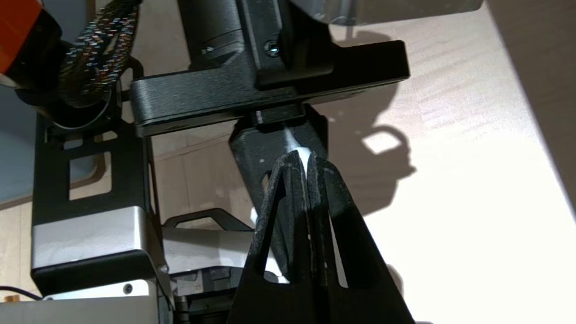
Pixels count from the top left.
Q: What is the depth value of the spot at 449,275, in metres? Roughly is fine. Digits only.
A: 0.28
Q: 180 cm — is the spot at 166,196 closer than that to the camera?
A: Yes
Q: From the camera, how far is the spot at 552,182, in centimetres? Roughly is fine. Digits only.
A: 29
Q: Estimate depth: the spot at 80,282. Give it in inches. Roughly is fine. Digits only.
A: 17
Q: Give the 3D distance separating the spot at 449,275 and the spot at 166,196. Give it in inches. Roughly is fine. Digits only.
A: 44
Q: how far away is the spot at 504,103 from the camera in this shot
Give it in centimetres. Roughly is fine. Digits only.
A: 32
